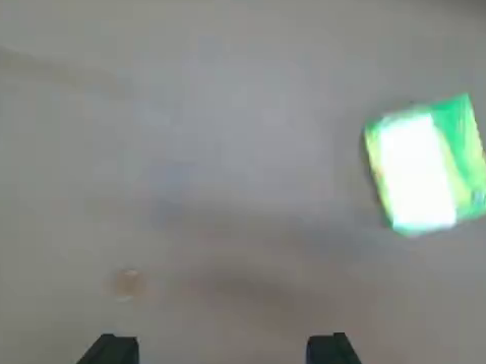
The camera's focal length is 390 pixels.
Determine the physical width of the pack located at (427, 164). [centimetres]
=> The physical width of the pack located at (427, 164) comes out to 12.3 cm.
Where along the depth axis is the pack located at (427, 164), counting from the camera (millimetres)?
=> In camera coordinates, the pack located at (427, 164) has a depth of 414 mm.
